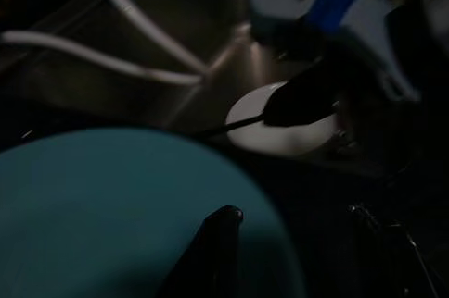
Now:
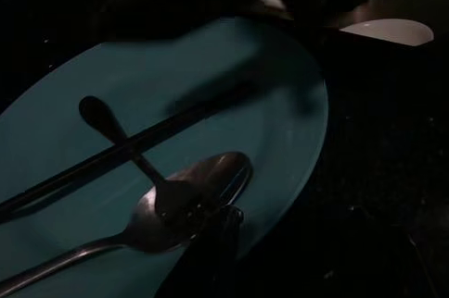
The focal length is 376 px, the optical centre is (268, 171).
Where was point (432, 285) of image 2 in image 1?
on the gripper
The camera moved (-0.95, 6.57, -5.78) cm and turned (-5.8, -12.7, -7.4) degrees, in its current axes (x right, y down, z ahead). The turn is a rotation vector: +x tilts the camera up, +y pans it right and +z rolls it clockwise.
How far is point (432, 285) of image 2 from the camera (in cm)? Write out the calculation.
Match in image 1: it moves with the camera, so can't triangulate
Depth by eye ~ 7.4 cm
